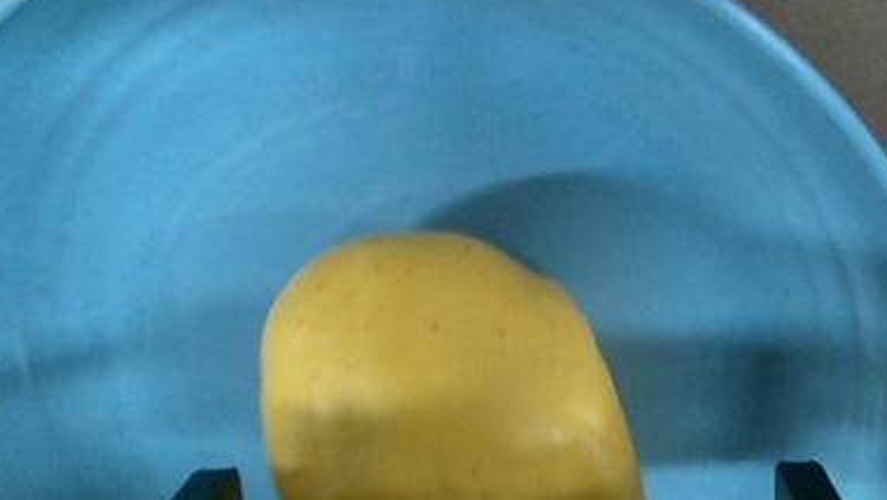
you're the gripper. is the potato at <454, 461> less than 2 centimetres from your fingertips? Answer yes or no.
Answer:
no
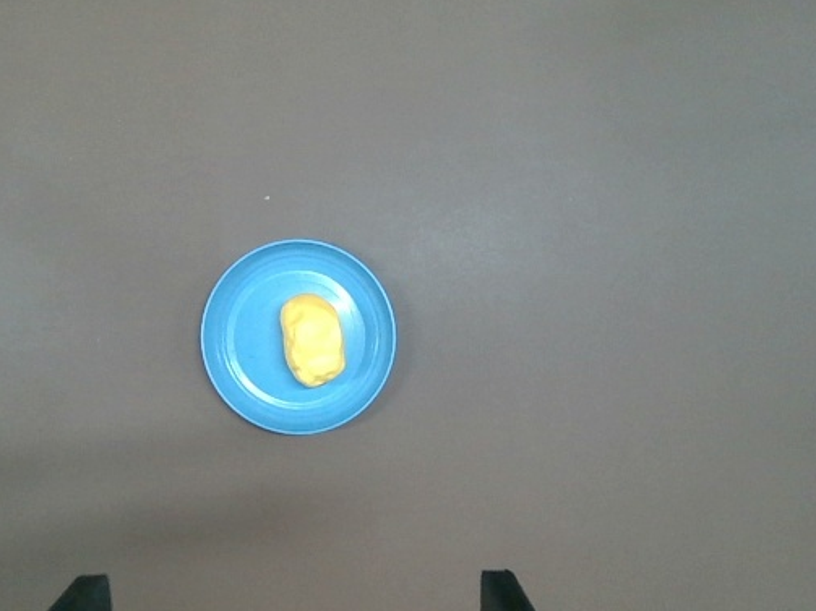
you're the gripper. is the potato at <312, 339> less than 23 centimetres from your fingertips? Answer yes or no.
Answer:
no
